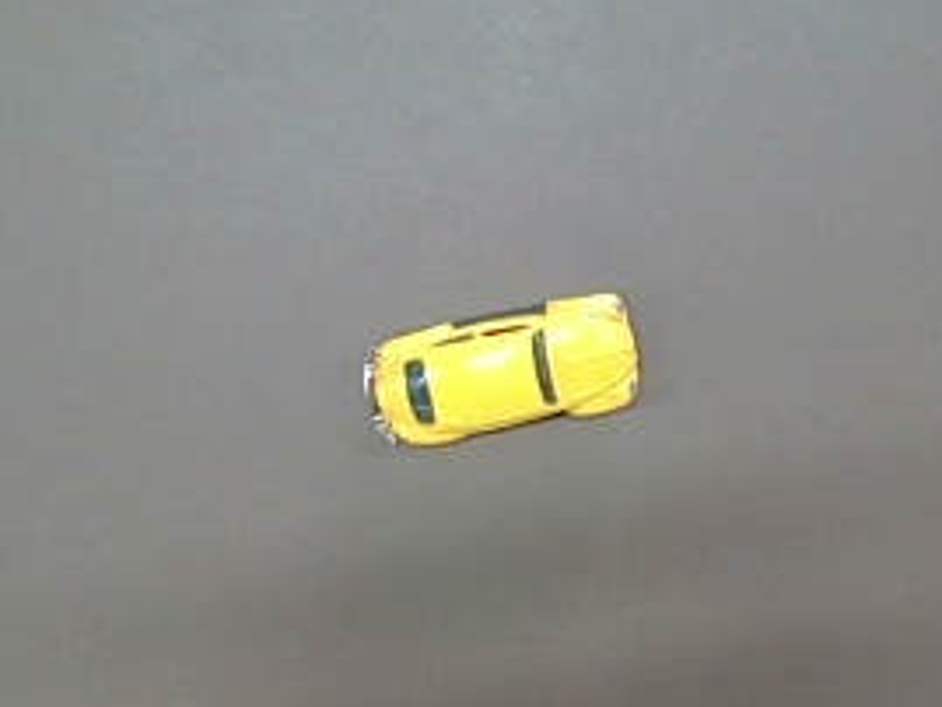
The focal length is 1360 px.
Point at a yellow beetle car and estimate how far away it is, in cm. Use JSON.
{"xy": [453, 383], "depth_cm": 53.5}
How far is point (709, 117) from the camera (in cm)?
53.8
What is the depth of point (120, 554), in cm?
57.8
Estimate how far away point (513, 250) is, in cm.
55.0
